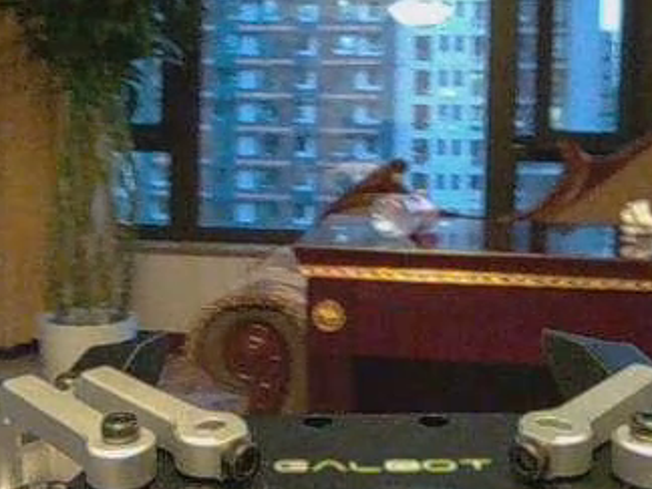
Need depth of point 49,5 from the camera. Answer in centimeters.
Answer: Estimated at 203.3 cm.
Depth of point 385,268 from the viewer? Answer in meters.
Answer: Roughly 1.047 m from the viewpoint.
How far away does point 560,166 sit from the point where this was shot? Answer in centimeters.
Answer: About 287.5 cm.
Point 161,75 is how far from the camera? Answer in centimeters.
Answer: Estimated at 285.1 cm.
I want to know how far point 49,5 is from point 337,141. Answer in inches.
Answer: I'd say 46.5 in.
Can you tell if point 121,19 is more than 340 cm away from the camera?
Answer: Nope.
